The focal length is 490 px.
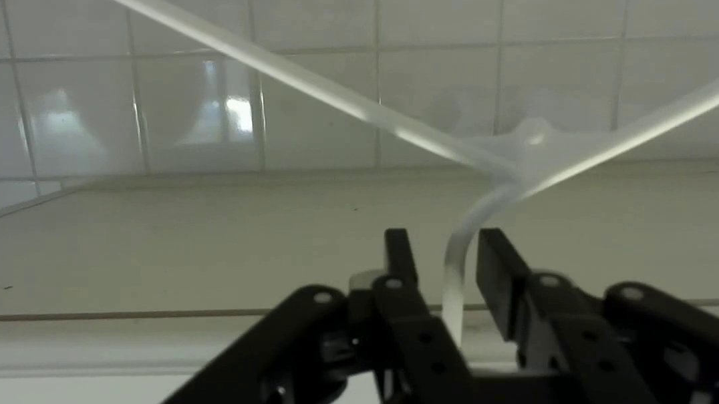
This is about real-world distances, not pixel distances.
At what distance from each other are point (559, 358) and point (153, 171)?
0.444 m

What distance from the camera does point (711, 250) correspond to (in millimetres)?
247

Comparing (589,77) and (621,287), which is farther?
(589,77)

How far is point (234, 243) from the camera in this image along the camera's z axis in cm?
28.4

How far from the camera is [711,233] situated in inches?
10.74

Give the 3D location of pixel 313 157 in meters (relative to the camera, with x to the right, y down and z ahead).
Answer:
(-0.043, -0.042, 0.463)

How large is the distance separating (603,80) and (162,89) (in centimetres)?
40.1

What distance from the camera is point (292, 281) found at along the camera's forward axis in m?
0.225

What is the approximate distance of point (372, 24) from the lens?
1.416ft

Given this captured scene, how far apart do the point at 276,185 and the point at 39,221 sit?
181mm

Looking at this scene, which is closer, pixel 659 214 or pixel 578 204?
pixel 659 214

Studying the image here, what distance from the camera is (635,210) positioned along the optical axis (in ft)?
1.069

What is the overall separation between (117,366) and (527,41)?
0.403 m

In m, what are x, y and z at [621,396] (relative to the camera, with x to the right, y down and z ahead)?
(0.042, 0.031, 0.079)

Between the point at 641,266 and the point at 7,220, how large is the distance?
1.329 ft

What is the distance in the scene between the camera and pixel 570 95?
0.446m

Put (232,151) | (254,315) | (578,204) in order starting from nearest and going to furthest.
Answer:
(254,315) < (578,204) < (232,151)

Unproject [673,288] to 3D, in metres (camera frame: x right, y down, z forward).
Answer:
(0.131, 0.036, 0.205)

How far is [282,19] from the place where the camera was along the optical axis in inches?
16.97

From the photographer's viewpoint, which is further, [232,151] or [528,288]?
[232,151]

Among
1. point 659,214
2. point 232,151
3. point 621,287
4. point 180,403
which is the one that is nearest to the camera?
point 180,403

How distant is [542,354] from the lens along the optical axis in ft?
0.365

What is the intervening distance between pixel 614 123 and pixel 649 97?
0.037 m
